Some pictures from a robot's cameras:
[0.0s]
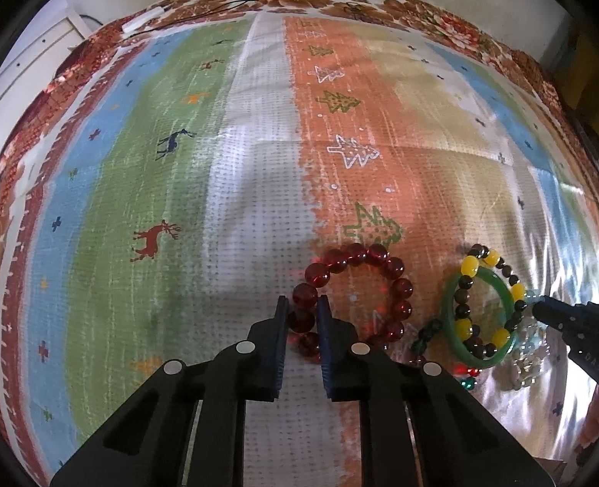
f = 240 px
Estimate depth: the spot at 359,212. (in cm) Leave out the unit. 14.8
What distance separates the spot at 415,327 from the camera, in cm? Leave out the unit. 12.2
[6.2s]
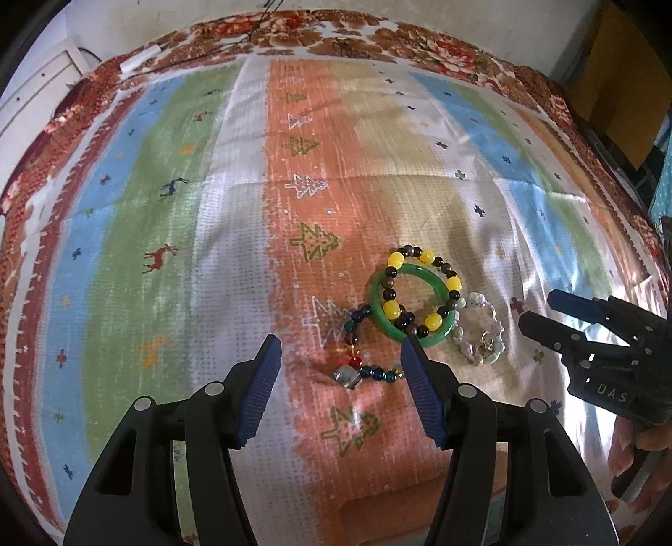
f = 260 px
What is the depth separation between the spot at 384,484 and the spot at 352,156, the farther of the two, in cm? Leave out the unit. 13.3
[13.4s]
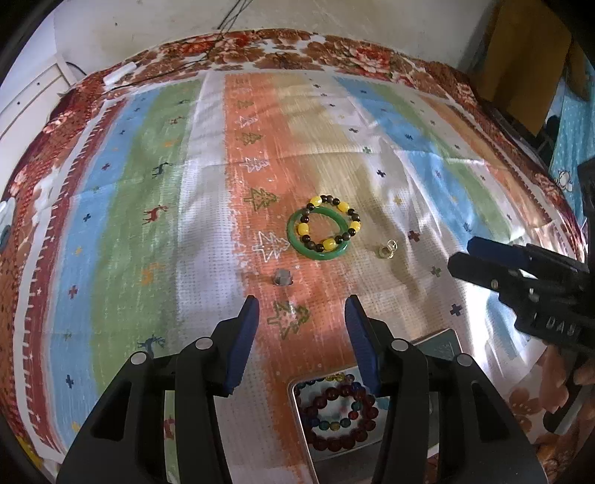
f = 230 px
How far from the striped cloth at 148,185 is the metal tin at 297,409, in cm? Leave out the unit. 33.0
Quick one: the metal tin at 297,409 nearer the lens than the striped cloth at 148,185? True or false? true
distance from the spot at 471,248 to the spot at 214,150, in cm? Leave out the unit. 36.1
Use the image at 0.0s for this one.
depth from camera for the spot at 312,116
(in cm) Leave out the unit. 18.2
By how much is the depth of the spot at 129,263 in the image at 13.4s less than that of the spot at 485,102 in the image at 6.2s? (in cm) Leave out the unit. 25.6
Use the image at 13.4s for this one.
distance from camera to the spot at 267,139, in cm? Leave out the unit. 34.6
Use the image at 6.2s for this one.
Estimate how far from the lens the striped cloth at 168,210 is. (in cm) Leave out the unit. 20.7
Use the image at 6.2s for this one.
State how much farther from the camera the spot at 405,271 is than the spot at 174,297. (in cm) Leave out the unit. 4.2
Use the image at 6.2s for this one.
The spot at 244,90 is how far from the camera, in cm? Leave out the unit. 32.4
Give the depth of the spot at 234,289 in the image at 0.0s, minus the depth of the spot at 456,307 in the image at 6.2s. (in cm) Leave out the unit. -8.4
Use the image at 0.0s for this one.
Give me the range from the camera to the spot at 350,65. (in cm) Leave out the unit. 22.8
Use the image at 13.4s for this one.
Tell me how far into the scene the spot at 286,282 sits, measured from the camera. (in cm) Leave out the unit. 23.2
